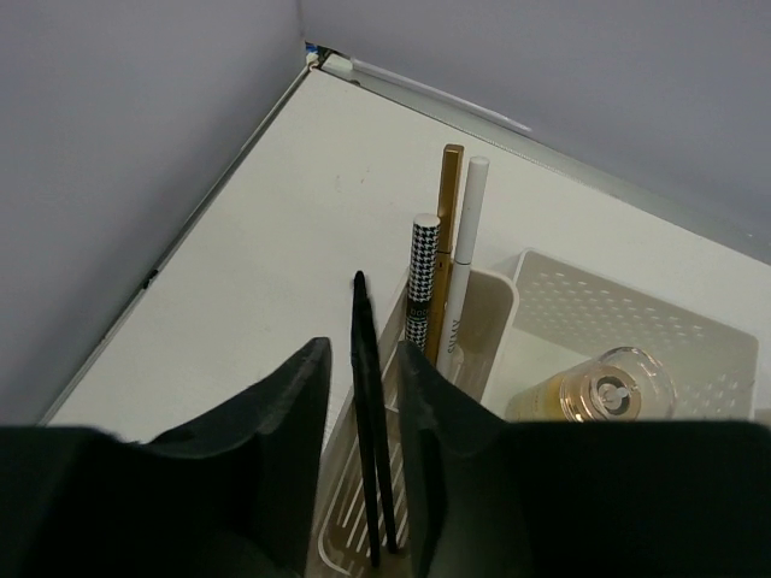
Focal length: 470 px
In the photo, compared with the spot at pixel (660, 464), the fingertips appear higher.
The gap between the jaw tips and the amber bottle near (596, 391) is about 11.4 centimetres.
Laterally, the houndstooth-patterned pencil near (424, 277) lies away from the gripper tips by 2.2 centimetres right.
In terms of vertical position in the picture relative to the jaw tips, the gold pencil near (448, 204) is further up.
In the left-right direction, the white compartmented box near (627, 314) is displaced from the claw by 13.6 centimetres right.
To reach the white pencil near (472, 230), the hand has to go right.
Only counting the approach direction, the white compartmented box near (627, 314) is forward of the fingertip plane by 6.9 centimetres.
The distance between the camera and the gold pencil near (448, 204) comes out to 16.5 centimetres.
